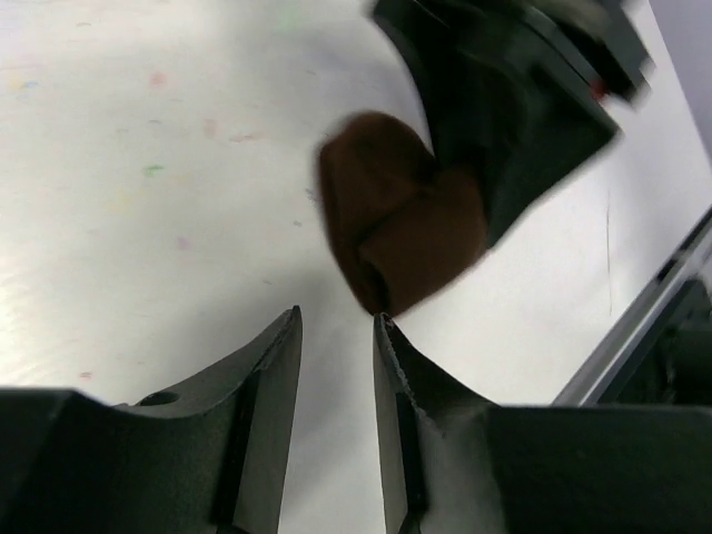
[request] Roughly how far is the sock at (395,217) from the surface at (604,376) in the actual scene? Measure in centimetres.
[reply] 21.4 centimetres.
[request] Distance from camera to the surface at (610,204) minus distance to the sock at (395,217): what is it? Measure in centimetres.
[reply] 14.5 centimetres.
[request] What's the distance from my viewpoint to the surface at (147,217)? Measure in centimetres.
[reply] 16.6 centimetres.
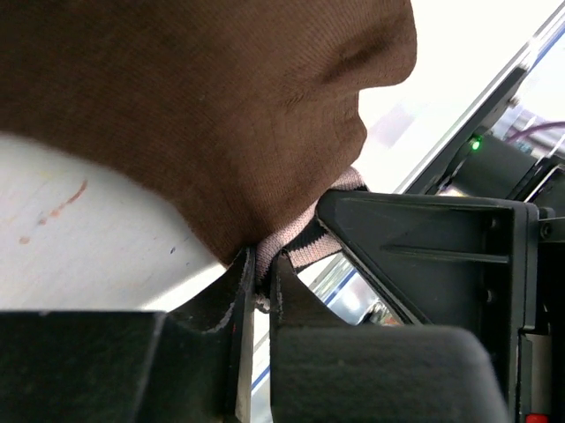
[request] Roughly how far is the sock at (203,106) from the surface at (397,177) in the actual scene? Measure in centimetres.
[reply] 21.3 centimetres.
[request] Distance from camera to the surface at (545,189) minus distance to the sock at (203,106): what is it? Measure in centimetres.
[reply] 19.8 centimetres.
[request] What's the distance from my viewpoint to the surface at (292,82)? Measure in centimetres.
[reply] 10.4 centimetres.
